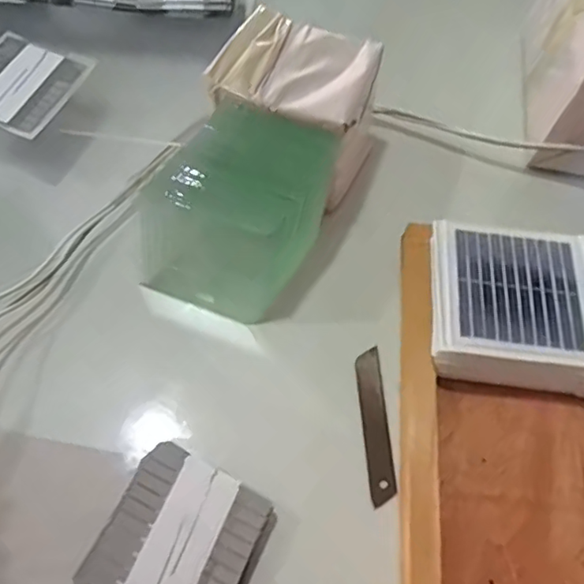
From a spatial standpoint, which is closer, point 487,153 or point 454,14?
point 487,153

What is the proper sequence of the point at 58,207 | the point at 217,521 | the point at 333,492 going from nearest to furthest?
the point at 217,521 < the point at 333,492 < the point at 58,207

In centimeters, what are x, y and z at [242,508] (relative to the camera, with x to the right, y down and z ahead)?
(-3.0, 12.7, 34.4)

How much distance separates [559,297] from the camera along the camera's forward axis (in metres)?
0.382

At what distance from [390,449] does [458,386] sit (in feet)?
0.219

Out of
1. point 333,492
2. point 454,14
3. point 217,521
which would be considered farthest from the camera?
point 454,14

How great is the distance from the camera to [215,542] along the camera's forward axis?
334 millimetres

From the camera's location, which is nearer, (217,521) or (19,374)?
(217,521)

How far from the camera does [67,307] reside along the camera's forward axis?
0.416 m

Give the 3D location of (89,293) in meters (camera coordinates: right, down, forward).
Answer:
(-0.151, 0.000, 0.419)

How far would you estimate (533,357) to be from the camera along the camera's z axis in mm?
364

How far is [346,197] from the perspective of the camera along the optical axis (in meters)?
0.471

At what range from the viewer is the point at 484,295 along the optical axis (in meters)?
0.378

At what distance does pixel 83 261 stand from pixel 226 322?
11.9cm

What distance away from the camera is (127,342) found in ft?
1.315

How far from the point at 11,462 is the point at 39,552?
0.060 metres

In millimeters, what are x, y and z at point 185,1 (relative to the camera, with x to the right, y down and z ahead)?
(-94, -253, 484)

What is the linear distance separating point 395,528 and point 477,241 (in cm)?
19.4

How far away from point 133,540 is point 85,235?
214 millimetres

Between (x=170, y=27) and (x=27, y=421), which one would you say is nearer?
(x=27, y=421)

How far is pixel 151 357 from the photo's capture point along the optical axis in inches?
15.70

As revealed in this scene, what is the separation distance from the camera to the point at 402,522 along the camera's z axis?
359mm

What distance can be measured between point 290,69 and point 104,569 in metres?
0.342
